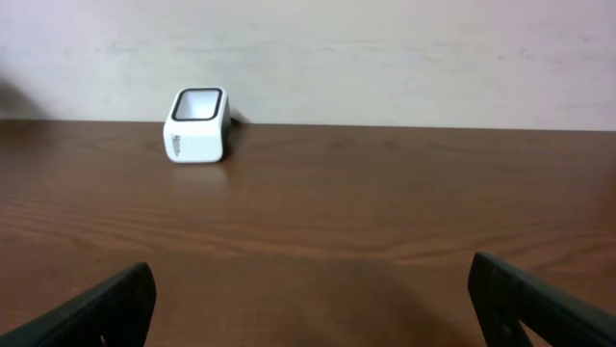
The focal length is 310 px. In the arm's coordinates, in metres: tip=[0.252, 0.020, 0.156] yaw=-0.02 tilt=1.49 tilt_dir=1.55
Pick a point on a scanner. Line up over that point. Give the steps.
Scanner: at (196, 125)
Spot straight below the gripper: below the picture
Offset right in the picture ~ -0.162 m
Offset up in the picture ~ 0.367 m
Picture right, in the arm's axes = (cos(yaw), sin(yaw)) = (cos(-0.02), sin(-0.02)) = (1.000, -0.020)
Picture up, in the arm's axes = (-sin(yaw), cos(yaw)) = (0.020, 1.000)
Move = offset right * picture right + offset up * picture up = -0.162 * (1.000, -0.020) + 0.367 * (0.020, 1.000) = (-0.155, 0.370) m
Target = tip + move = (0.252, 0.020) + (-0.155, 0.370) = (0.097, 0.390) m
Length of the move = sqrt((-0.155)**2 + 0.370**2) = 0.401 m
Lined up already (within 0.02 m)? 0.401 >= 0.02, so no
